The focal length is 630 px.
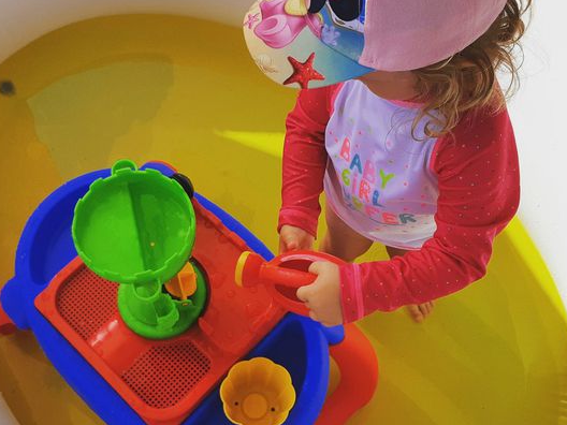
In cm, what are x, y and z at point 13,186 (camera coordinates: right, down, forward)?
(-44, -4, 103)

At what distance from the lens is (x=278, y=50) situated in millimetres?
514

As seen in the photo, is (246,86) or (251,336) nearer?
(251,336)

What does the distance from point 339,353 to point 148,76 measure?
1.98ft

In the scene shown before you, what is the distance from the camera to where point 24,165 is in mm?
1042

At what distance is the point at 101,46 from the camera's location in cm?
114

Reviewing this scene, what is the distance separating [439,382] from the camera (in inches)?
37.5

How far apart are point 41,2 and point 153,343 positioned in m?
0.65

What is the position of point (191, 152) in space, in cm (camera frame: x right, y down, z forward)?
(-16, -10, 108)

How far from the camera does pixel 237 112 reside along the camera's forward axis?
1113 mm

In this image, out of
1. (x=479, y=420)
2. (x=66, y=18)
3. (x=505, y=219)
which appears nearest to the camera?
(x=505, y=219)

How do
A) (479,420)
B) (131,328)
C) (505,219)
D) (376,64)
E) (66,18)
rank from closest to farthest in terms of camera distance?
(376,64), (505,219), (131,328), (479,420), (66,18)

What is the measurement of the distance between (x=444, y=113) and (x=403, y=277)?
18cm

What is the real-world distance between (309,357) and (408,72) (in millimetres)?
392

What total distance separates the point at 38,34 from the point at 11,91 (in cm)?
12

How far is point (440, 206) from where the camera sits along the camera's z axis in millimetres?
608

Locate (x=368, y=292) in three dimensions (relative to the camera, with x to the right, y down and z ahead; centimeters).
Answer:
(9, 8, 63)

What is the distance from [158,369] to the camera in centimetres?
75

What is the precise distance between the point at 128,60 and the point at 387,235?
2.02 ft

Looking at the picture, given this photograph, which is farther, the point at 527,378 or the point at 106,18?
the point at 106,18

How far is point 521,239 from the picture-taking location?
1024 millimetres

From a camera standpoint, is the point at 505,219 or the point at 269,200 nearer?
the point at 505,219

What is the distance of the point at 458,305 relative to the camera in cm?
99
